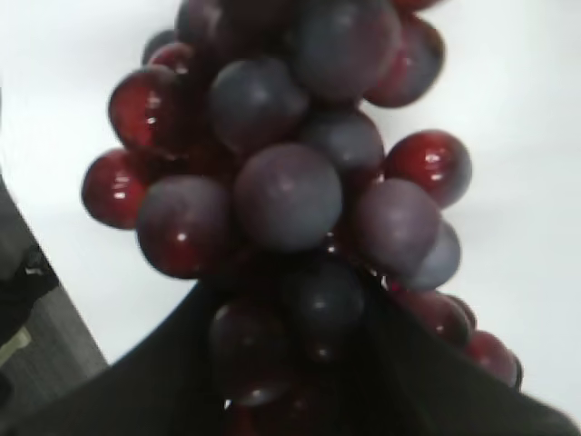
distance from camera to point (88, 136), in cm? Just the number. 19.1
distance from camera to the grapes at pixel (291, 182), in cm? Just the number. 7.8
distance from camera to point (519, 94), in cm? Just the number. 17.9
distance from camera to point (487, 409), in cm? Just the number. 5.9
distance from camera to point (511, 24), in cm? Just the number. 16.7
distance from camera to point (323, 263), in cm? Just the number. 9.1
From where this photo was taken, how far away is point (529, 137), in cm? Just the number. 18.6
